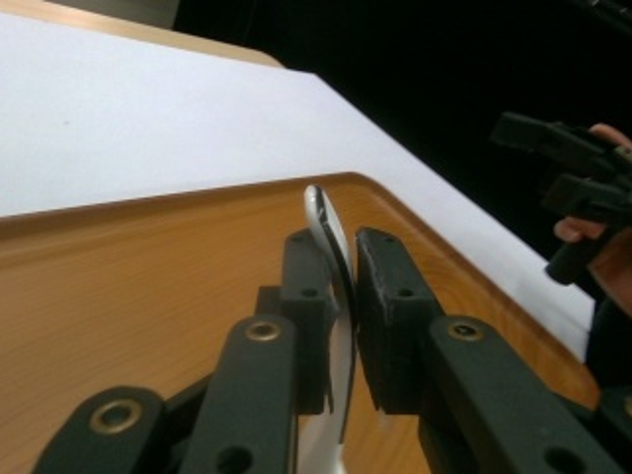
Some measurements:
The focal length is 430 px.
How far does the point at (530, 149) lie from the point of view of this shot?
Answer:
From the lens, the point at (530, 149) is about 34.3 centimeters away.
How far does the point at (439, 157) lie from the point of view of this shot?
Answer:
From the lens, the point at (439, 157) is about 125.0 centimeters away.
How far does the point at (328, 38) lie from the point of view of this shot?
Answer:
From the lens, the point at (328, 38) is about 137.7 centimeters away.
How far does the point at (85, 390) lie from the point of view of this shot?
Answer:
From the lens, the point at (85, 390) is about 14.8 centimeters away.
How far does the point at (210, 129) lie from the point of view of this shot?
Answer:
From the lens, the point at (210, 129) is about 35.3 centimeters away.
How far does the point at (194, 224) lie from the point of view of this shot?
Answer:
From the lens, the point at (194, 224) is about 24.6 centimeters away.
